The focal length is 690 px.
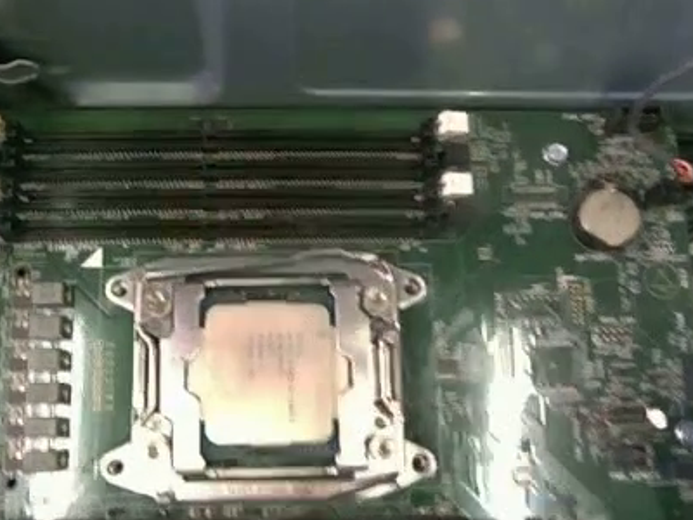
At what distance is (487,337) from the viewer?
23.0 centimetres

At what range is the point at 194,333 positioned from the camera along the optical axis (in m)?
0.21

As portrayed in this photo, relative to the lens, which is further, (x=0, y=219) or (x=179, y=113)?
(x=179, y=113)

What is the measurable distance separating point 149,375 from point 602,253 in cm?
15.6

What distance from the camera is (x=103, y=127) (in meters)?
0.23

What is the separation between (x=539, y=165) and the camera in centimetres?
24.9

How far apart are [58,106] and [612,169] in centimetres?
19.4

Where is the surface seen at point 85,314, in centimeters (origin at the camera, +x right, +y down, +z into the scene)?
(-8.4, 1.8, 21.4)

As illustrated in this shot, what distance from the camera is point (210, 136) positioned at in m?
0.23

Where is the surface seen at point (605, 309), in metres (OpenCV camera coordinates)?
(0.086, 0.017, 0.238)

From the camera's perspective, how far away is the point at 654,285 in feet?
0.80

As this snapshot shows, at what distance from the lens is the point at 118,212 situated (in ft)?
0.73

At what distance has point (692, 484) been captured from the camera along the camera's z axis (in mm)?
227

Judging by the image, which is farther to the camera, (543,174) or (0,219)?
(543,174)

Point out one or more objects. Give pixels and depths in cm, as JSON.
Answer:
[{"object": "cpu", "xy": [267, 368], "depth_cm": 21.0}, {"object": "coin battery", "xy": [605, 212], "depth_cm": 24.0}]

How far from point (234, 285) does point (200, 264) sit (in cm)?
1.4

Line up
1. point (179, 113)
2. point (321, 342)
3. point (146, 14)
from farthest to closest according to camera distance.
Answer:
point (179, 113) > point (321, 342) > point (146, 14)

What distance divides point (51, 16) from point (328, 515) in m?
0.17
